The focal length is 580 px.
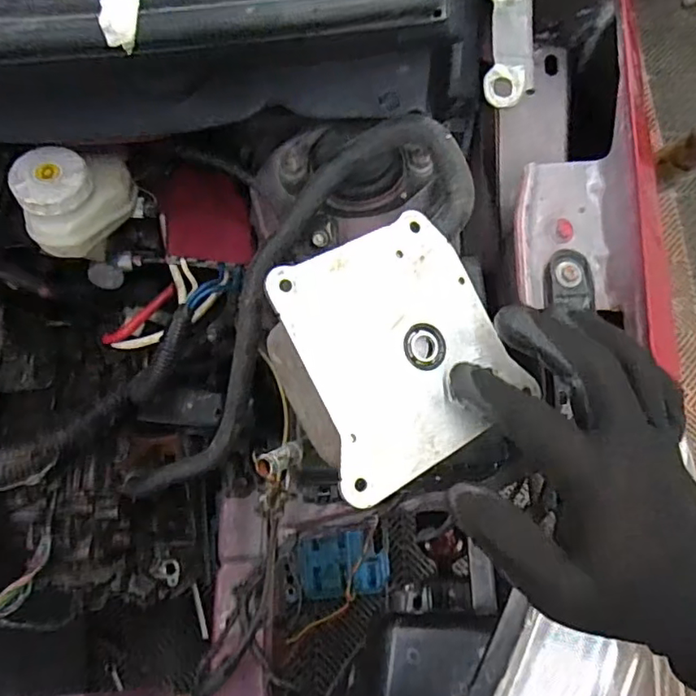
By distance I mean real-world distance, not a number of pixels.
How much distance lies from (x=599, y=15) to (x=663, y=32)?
1829 millimetres

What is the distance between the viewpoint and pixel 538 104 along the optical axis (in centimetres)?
44.3

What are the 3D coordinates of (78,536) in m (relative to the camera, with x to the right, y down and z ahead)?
(-0.300, 0.209, 0.651)

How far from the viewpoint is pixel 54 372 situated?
0.665 metres

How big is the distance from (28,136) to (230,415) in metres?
0.265

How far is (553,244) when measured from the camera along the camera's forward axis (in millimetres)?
392

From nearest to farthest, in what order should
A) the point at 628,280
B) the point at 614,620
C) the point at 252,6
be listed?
1. the point at 614,620
2. the point at 252,6
3. the point at 628,280

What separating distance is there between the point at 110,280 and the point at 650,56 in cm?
193.2

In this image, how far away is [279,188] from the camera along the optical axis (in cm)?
48.8

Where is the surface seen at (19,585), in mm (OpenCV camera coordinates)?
(-332, 239, 591)

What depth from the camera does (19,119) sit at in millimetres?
384

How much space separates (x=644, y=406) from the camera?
0.282m

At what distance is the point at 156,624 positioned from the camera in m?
1.271

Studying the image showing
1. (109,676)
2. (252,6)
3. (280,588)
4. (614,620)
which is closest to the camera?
(614,620)

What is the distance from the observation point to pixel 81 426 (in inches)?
22.59

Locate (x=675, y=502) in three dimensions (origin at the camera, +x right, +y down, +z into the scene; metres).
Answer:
(0.155, 0.073, 0.277)

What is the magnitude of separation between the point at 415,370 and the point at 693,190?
165.0cm

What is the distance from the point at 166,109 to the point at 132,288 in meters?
0.297

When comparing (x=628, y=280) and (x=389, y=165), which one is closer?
(x=628, y=280)

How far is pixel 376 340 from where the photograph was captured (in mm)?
305

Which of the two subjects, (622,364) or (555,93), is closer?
(622,364)

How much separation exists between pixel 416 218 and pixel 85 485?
0.514 meters

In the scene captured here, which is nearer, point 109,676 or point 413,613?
point 413,613
